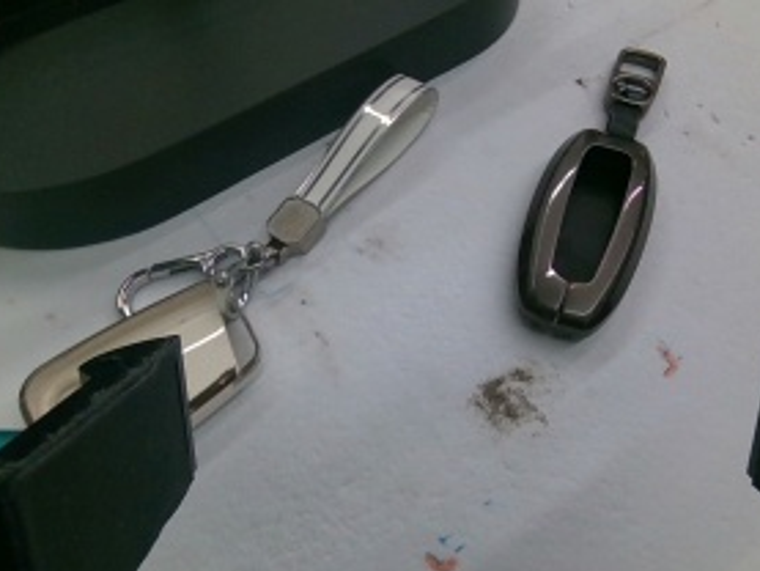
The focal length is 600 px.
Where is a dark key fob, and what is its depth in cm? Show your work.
Position in the image: (591, 212)
Edges: (544, 173), (651, 209)
Size in pixels = √((651 - 544)² + (209 - 173)²) = 113 px
Real size ≈ 3.9 cm
Distance from the camera = focal length · real size / size in pixels = 600 · 3.9 / 113 = 20.7 cm
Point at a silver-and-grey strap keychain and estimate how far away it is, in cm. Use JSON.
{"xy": [198, 314], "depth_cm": 18.5}
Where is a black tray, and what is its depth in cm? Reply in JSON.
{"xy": [58, 116], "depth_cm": 24.4}
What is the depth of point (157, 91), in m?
0.252
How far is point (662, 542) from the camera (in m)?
0.167
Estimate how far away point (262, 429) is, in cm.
18.1
